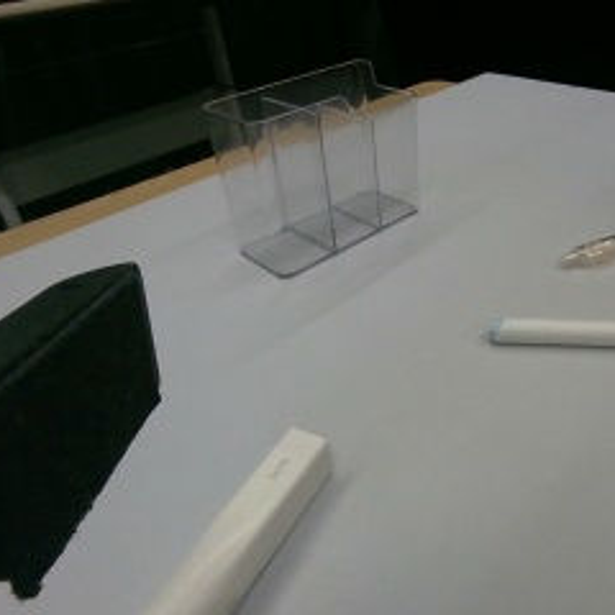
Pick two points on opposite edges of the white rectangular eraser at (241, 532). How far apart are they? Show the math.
Real span ≈ 2.5 cm
Edges: (217, 514), (272, 556)
Span in the image = √((272 − 217)² + (556 − 514)²) = 69 px
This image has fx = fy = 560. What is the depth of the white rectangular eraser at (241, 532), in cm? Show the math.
Depth = focal length × real span ÷ span in the image = 560 × 2.5 ÷ 69 = 20.3 cm
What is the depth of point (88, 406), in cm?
7.1
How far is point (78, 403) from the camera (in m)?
0.069
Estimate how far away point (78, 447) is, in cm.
6.9
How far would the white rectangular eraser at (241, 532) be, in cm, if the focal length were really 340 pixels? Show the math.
Depth = focal length × real span ÷ span in the image = 340 × 2.5 ÷ 69 = 12.3 cm
